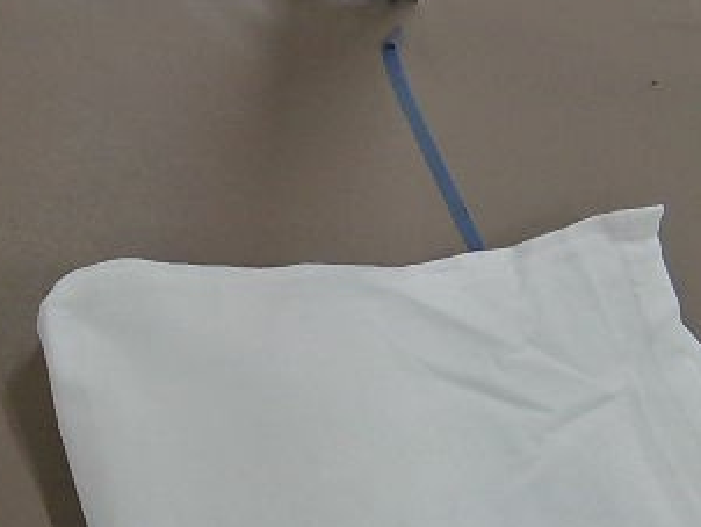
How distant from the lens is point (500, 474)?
44.3 cm

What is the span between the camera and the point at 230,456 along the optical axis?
1.285 ft

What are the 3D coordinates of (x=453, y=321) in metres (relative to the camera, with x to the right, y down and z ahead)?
(0.045, 0.026, 0.481)

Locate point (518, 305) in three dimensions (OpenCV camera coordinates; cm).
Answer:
(7.6, 1.9, 50.5)

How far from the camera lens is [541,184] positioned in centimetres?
56.3

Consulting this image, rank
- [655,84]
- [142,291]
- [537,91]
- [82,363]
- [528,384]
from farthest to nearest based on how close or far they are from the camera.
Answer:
[655,84] > [537,91] > [528,384] > [142,291] > [82,363]

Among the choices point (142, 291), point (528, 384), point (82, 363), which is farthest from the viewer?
point (528, 384)

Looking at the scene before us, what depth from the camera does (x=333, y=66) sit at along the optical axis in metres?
0.54

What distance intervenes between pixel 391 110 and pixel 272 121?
70 millimetres

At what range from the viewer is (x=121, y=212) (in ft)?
1.43

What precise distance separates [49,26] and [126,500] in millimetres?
225

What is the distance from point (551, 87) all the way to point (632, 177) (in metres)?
0.07

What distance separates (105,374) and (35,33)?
0.17 meters

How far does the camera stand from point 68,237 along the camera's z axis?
416 millimetres

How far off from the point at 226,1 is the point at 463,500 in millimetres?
269

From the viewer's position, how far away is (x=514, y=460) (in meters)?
0.45

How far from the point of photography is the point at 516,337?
0.49 metres

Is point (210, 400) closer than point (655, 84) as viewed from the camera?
Yes

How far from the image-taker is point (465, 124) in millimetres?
563

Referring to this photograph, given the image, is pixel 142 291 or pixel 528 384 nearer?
pixel 142 291

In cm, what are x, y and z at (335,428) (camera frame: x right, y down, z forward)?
(-0.6, 6.4, 42.0)

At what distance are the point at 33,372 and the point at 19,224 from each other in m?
0.07

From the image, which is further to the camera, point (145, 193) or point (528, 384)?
point (528, 384)
